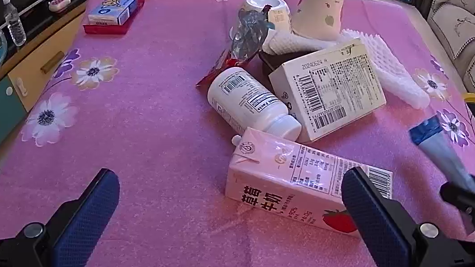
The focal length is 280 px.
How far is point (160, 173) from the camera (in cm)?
22.6
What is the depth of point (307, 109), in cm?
23.5
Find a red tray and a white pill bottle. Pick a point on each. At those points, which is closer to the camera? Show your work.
Red tray: at (91, 29), depth ≈ 37.8 cm
White pill bottle: at (245, 103), depth ≈ 23.2 cm
Compare the depths: 23.2 < 37.8
Closer: white pill bottle
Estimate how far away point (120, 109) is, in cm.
27.7
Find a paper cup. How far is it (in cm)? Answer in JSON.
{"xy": [317, 17], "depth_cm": 36.0}
